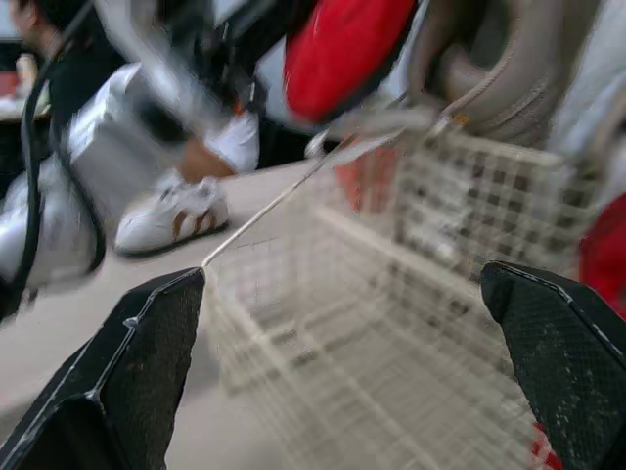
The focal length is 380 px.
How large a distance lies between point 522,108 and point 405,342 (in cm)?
20.6

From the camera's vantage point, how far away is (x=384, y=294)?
0.37 metres

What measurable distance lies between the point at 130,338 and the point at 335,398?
0.755 ft

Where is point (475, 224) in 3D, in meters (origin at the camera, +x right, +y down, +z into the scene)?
(0.102, -0.008, 0.238)

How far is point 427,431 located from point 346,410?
0.178 ft

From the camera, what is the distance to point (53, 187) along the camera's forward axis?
20.4 centimetres

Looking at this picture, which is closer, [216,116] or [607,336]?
[607,336]

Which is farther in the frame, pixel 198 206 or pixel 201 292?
pixel 198 206

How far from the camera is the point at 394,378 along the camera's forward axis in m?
0.29

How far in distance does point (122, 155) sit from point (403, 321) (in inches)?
10.25

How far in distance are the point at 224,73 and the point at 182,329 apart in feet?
0.53

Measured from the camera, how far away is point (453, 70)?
8.19 inches

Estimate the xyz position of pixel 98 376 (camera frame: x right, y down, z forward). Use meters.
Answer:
(-0.033, 0.021, 0.058)

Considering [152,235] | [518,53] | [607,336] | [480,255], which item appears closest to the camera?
[607,336]

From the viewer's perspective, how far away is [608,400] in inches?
2.38

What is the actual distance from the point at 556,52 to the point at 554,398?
0.16 m

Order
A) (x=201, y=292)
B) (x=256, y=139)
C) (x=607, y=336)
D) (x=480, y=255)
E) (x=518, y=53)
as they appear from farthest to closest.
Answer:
(x=256, y=139), (x=480, y=255), (x=518, y=53), (x=201, y=292), (x=607, y=336)

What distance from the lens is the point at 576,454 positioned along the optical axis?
0.07 m

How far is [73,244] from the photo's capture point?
21.6cm

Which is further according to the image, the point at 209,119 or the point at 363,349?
the point at 363,349

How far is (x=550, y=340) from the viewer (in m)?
0.07

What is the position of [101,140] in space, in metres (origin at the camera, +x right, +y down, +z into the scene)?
(-0.113, -0.052, 0.203)

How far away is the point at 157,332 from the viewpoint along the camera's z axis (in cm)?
7.3
